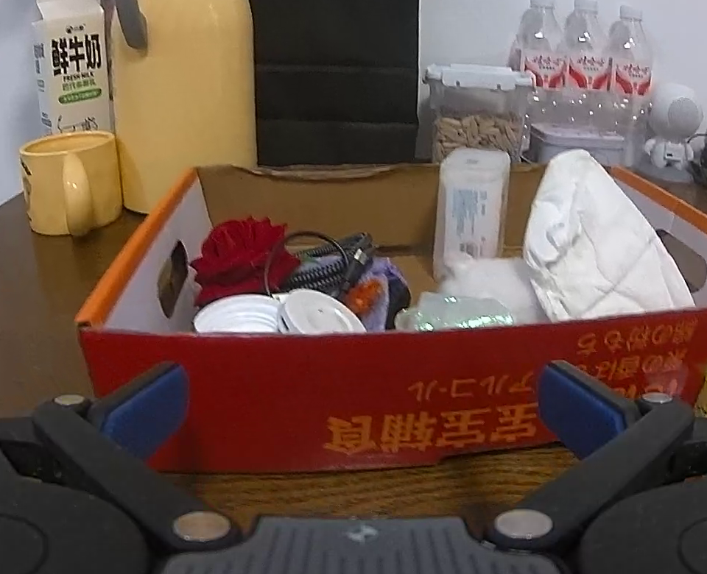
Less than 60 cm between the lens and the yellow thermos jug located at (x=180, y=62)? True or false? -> True.
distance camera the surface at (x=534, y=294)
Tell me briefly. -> Somewhere near 26.0 cm.
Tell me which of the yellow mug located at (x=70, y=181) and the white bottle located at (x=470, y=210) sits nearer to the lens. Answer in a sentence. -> The white bottle is in front.
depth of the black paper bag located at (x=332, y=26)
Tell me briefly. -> Roughly 54.0 cm.
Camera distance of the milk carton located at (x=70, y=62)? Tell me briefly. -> About 49.5 cm from the camera.
